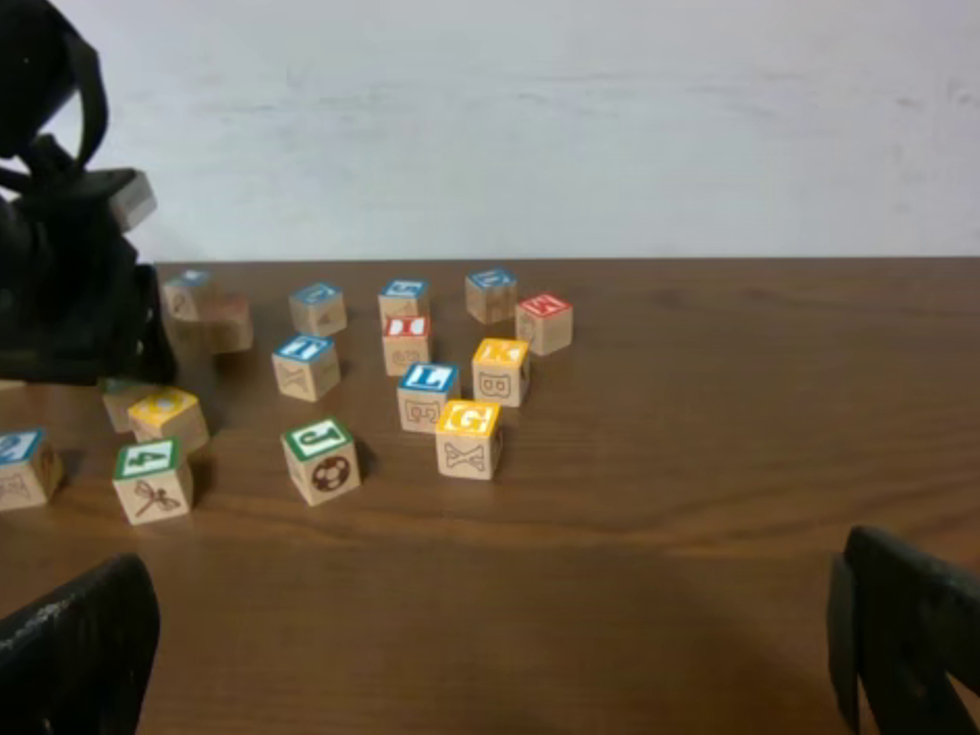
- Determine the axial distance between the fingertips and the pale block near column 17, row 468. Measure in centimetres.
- about 21.6cm
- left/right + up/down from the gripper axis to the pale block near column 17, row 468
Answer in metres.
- 0.240m left and 0.124m down
